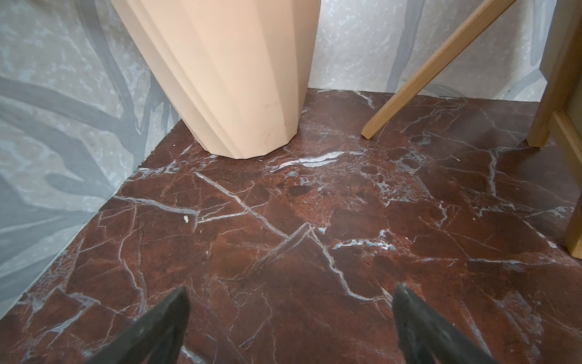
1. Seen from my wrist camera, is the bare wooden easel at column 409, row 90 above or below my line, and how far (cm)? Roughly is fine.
Up: 7 centimetres
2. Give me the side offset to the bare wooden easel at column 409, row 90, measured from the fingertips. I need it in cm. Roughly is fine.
Right: 13 centimetres
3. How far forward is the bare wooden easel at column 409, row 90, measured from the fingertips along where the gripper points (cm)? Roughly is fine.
~18 centimetres
